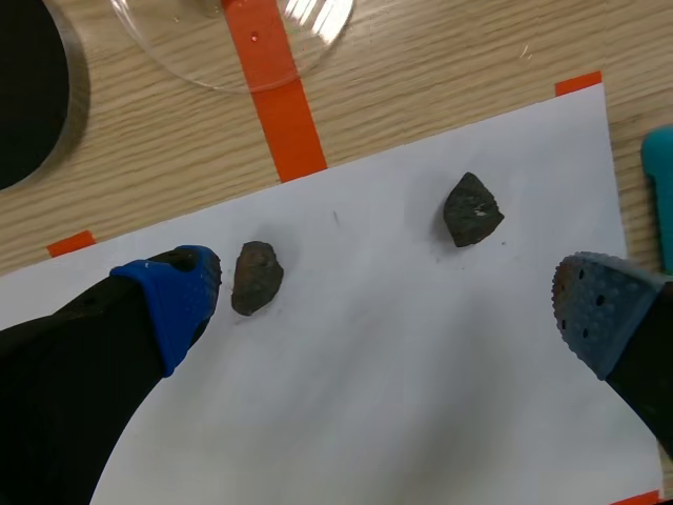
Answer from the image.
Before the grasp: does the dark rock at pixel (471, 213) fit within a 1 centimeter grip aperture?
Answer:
no
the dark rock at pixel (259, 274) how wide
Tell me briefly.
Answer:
The breadth of the dark rock at pixel (259, 274) is about 1.9 centimeters.
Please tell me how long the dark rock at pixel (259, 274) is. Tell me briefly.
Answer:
Tip to tip, the dark rock at pixel (259, 274) measures about 2.9 centimeters.
